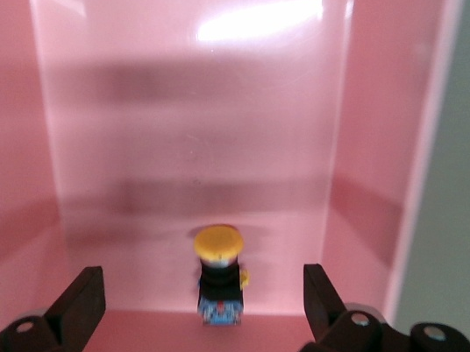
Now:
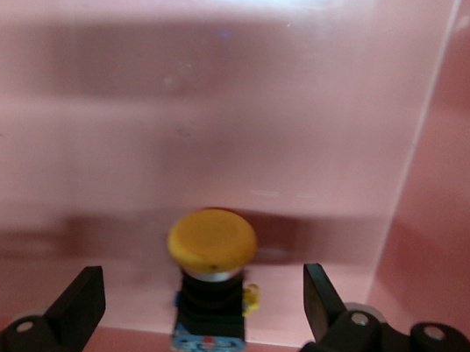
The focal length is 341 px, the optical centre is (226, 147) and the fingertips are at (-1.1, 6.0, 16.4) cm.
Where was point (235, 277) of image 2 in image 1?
[233, 263]
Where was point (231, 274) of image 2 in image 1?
[231, 262]
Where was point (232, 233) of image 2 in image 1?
[230, 237]
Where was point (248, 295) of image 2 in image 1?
[242, 276]
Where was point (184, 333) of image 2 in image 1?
[205, 301]
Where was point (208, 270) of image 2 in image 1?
[216, 260]
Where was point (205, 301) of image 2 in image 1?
[217, 280]
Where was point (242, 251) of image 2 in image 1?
[236, 247]
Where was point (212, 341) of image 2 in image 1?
[222, 306]
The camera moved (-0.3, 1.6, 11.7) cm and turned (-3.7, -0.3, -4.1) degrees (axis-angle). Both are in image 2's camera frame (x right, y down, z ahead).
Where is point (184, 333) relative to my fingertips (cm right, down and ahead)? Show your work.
In image 1: (205, 301)
Lens distortion: small
Corrected for the turn = (205, 301) rotated by (3.7, 0.3, 4.1) degrees = (197, 273)
Shift in y = 273 - 333 = -60 px
Pixels from centre = 273 - 147 = 126 px
Depth = (focal length * move down - pixels from centre * move ahead) / shift = (341 * 1.6 - 126 * 11.7) / (-60) = (545.6 - 1474.2) / (-60) = -928.6 / (-60) = 15.5 cm
Right of the camera = (x - centre x) * depth / focal length = (184 - 226) * 15.5 / 341 = -1.9 cm
Down from the camera = (y - centre y) * depth / focal length = (333 - 147) * 15.5 / 341 = 8.5 cm
Offset = (right, down, depth) - fingertips = (-1.9, 8.5, 15.5) - (-1.1, 6.0, 16.4) = (-0.8, 2.5, -0.9) cm
Between the fingers? no
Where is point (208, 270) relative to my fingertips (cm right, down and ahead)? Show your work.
In image 1: (216, 260)
Lens distortion: small
Corrected for the turn = (216, 260) rotated by (3.7, 0.3, 4.1) degrees = (211, 235)
Shift in y = 235 - 270 = -35 px
Pixels from centre = 235 - 147 = 88 px
Depth = (focal length * move down - pixels from centre * move ahead) / shift = (341 * 1.6 - 88 * 11.7) / (-35) = (545.6 - 1029.6) / (-35) = -484 / (-35) = 13.8 cm
Right of the camera = (x - centre x) * depth / focal length = (208 - 226) * 13.8 / 341 = -0.7 cm
Down from the camera = (y - centre y) * depth / focal length = (270 - 147) * 13.8 / 341 = 5.0 cm
Offset = (right, down, depth) - fingertips = (-0.7, 5.0, 13.8) - (-1.1, 6.0, 16.4) = (0.4, -1.0, -2.6) cm
Between the fingers? maybe
